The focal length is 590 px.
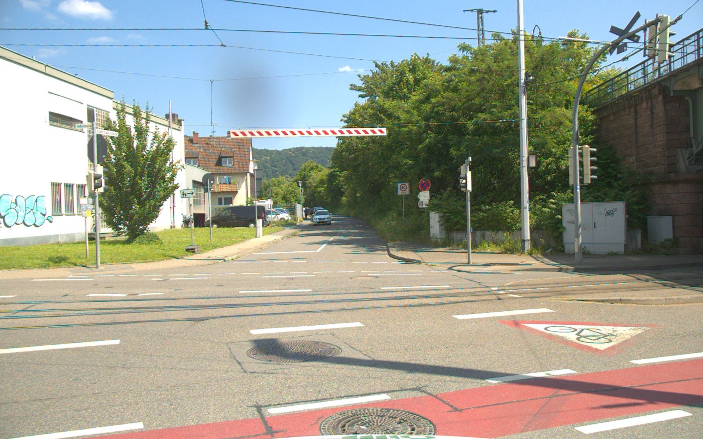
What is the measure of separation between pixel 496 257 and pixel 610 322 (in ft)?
41.6

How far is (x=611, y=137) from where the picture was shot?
82.6 ft

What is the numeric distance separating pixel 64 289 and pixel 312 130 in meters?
9.81

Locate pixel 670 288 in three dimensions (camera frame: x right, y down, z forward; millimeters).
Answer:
(5577, 1238, 10526)

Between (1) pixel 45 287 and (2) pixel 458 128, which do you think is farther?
(2) pixel 458 128

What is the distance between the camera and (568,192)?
2184 cm

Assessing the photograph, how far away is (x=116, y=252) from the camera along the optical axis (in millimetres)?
21555

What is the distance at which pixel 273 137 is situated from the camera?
20415 mm

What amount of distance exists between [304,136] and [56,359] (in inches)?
585

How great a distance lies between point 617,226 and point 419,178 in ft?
35.5

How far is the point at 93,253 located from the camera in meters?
21.5

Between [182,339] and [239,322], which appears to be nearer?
[182,339]

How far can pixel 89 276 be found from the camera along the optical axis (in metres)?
16.7

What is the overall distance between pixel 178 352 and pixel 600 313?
19.4 ft

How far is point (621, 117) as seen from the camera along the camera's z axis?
2415 cm

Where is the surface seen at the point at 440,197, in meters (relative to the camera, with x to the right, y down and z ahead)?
(3.72, -0.77, 26.44)

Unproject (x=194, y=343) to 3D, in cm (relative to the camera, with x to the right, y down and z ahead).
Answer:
(-192, 144, 699)

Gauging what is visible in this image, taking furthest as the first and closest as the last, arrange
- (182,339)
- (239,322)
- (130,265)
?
(130,265) → (239,322) → (182,339)

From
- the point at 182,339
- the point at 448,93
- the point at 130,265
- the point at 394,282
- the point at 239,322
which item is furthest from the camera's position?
the point at 448,93

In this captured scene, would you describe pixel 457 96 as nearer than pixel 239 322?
No

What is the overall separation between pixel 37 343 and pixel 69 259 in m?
13.9

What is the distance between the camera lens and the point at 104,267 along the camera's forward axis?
18993mm

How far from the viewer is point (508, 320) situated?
8.11m
